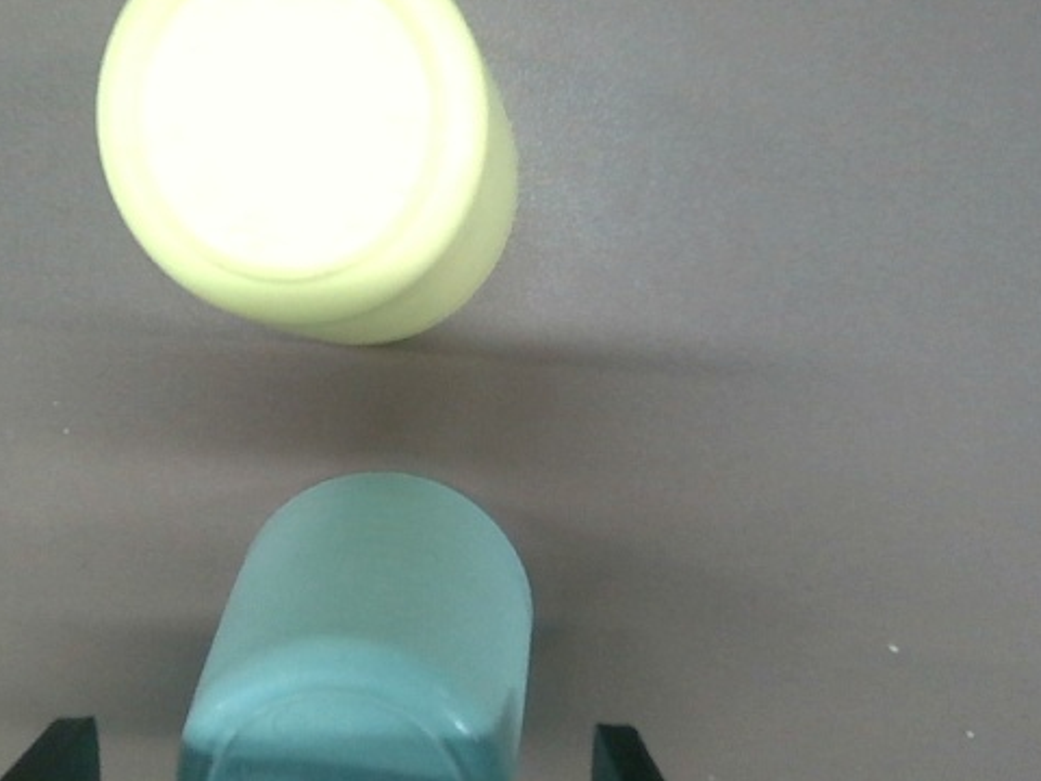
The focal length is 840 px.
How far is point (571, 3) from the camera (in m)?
0.188
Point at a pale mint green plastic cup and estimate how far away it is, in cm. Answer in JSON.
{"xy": [352, 730], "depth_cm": 13.3}
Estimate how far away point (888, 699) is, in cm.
21.4
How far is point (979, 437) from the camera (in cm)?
20.0
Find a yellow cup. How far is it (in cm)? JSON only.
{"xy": [309, 142], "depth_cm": 11.7}
